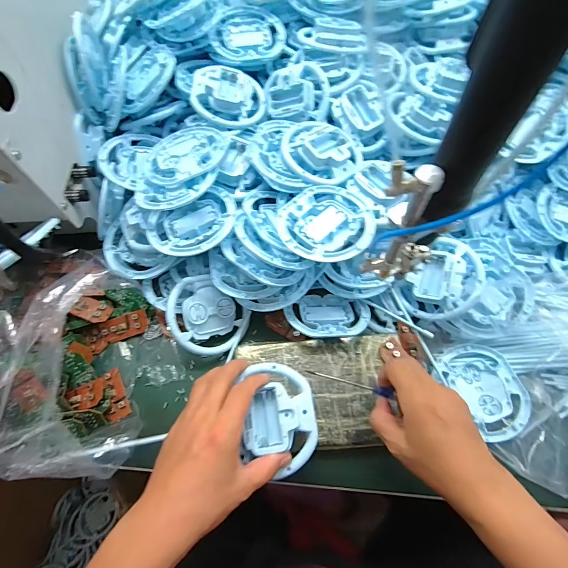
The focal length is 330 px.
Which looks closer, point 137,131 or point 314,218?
point 314,218

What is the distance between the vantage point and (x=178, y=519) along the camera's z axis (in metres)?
0.229

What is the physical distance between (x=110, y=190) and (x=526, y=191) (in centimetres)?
57.4

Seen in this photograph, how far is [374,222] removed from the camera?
1.229 ft

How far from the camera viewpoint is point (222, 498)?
24.9cm

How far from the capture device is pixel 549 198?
0.455 m

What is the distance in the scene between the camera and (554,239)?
0.445 meters

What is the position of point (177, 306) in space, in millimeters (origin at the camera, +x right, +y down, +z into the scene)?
(-129, 28, 398)

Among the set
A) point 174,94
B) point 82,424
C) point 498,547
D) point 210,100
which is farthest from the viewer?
point 174,94

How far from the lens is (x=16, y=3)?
33.9 cm

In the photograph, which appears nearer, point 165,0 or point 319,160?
point 319,160

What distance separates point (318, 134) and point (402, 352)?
283 millimetres

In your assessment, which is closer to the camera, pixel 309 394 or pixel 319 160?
pixel 309 394

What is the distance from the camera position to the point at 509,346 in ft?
1.309

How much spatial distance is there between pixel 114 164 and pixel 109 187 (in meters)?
0.031

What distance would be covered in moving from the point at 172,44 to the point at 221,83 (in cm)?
11.0

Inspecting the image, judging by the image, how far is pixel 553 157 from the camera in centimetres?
45.3

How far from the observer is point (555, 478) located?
353 millimetres

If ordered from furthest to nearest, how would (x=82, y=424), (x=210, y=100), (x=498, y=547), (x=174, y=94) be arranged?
(x=174, y=94), (x=210, y=100), (x=82, y=424), (x=498, y=547)

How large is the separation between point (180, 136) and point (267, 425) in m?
0.365

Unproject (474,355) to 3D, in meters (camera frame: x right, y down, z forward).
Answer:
(0.233, 0.087, 0.405)

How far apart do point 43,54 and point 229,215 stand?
11.00 inches

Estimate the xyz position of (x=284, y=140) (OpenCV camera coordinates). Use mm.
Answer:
(1, -178, 410)
